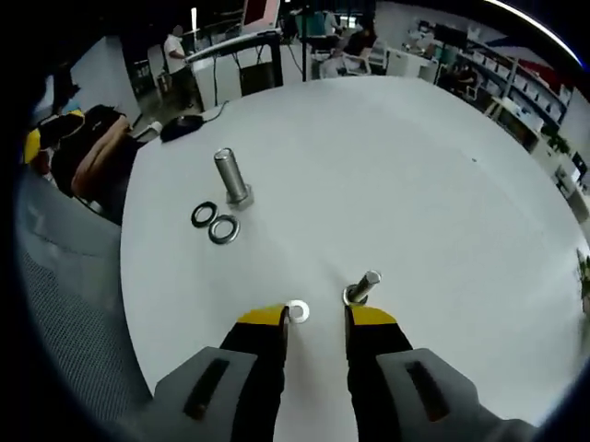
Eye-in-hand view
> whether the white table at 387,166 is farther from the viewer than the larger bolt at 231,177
Yes
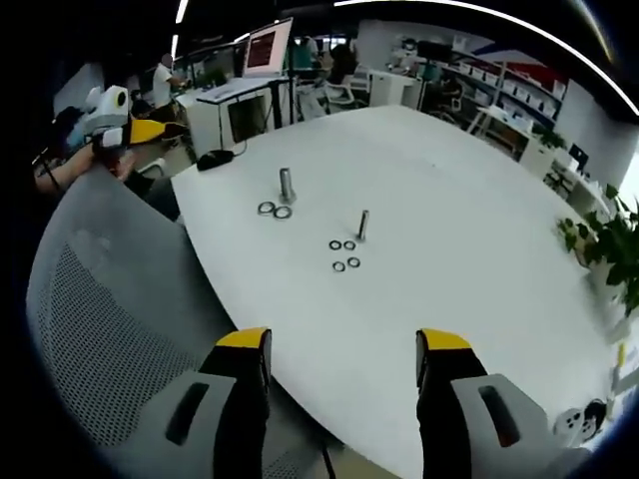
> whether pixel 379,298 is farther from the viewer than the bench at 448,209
No
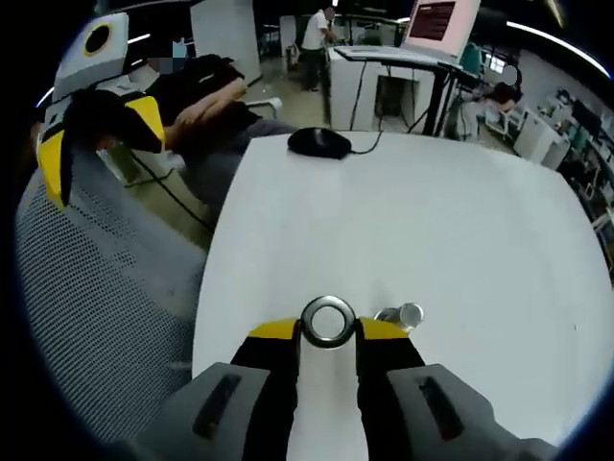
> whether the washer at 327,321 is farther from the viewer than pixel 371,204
No
